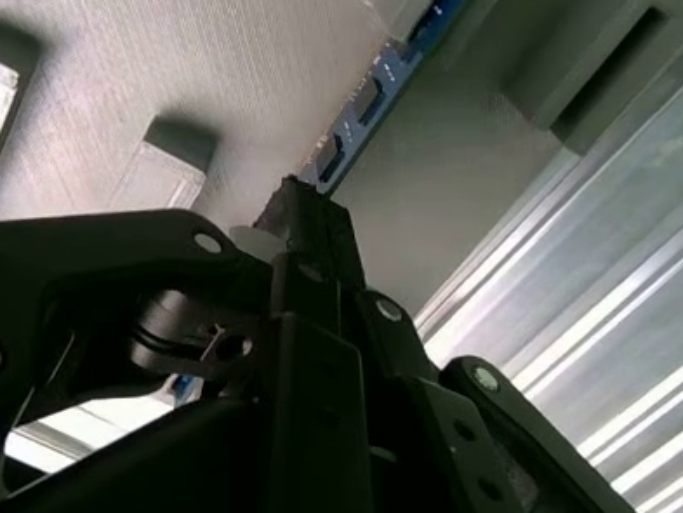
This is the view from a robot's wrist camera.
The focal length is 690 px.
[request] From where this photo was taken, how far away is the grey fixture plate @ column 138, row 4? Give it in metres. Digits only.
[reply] 0.151
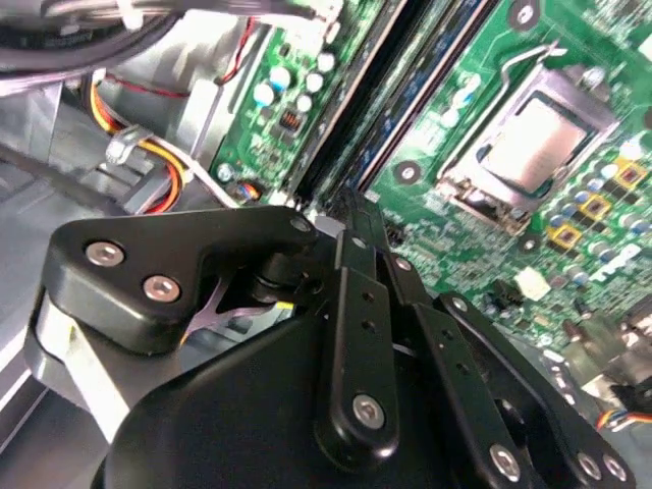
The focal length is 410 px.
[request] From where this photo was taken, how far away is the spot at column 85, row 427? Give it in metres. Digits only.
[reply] 0.180
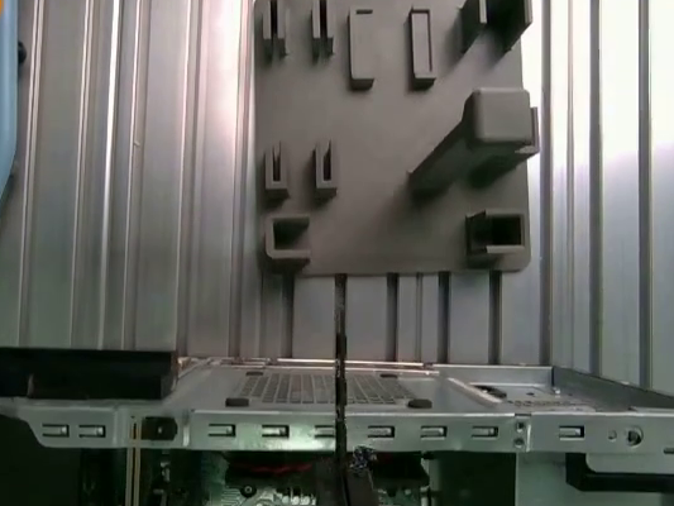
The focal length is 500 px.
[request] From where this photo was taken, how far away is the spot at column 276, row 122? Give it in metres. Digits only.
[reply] 0.383
